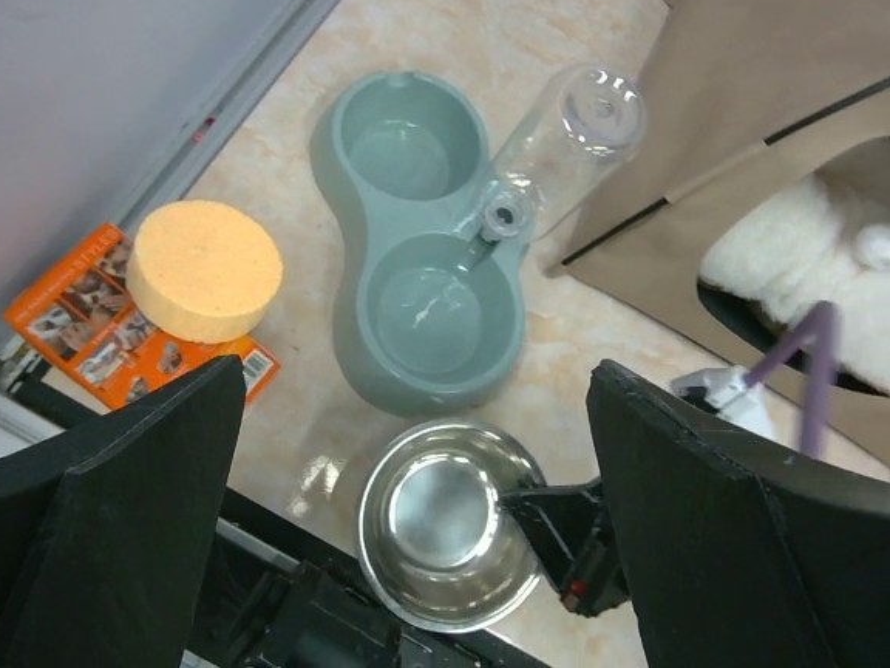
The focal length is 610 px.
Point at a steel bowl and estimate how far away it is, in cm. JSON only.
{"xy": [447, 558], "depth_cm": 42.2}
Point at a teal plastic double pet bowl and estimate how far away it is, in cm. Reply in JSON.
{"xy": [428, 303], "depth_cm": 51.4}
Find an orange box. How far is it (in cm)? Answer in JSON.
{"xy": [76, 316], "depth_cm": 43.4}
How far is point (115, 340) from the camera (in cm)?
43.5
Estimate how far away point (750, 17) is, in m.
0.541
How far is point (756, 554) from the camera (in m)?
0.074
